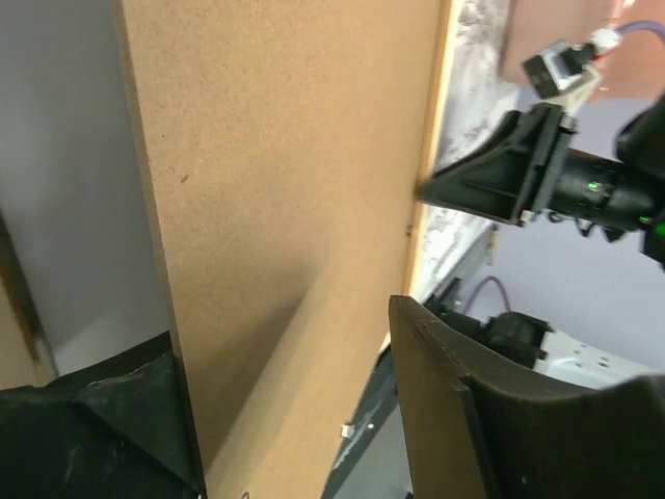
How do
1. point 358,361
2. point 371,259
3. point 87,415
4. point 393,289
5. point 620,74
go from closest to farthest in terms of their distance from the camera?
1. point 87,415
2. point 371,259
3. point 358,361
4. point 393,289
5. point 620,74

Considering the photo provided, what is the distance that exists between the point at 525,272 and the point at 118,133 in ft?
2.651

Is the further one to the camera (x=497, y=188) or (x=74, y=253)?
(x=497, y=188)

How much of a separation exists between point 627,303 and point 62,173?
2.783ft

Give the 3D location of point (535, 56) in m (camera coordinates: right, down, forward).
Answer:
(0.174, -0.172, 0.350)

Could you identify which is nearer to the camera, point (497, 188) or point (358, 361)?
point (358, 361)

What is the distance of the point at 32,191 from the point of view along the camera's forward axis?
0.409 ft

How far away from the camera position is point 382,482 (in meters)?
0.589

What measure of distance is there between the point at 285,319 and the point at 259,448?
0.167ft

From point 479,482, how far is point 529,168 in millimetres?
313

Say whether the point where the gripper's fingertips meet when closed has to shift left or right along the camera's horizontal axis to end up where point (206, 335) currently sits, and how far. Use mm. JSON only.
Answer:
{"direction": "left", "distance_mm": 27}

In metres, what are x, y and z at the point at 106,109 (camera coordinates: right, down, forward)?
(-0.077, -0.049, 0.136)

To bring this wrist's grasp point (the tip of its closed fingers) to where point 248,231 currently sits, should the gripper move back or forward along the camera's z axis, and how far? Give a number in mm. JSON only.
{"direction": "back", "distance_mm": 35}

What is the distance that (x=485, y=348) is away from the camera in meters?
0.093

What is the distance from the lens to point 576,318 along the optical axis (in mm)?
780

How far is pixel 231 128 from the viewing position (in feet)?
0.316

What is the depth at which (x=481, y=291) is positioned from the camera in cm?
87.4

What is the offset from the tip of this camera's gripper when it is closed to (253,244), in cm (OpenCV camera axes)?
(-1.8, -2.2, -3.0)

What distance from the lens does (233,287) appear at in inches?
4.41

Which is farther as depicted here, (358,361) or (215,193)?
(358,361)

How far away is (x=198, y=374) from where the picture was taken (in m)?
0.097

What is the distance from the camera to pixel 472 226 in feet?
2.126

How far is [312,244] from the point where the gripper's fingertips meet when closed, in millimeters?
28

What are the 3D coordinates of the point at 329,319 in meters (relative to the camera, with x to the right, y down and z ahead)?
(-0.003, 0.034, 0.215)

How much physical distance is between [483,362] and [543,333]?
1.631 feet

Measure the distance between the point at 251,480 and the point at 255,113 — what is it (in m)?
0.131

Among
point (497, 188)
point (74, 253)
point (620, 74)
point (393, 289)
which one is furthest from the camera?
point (620, 74)
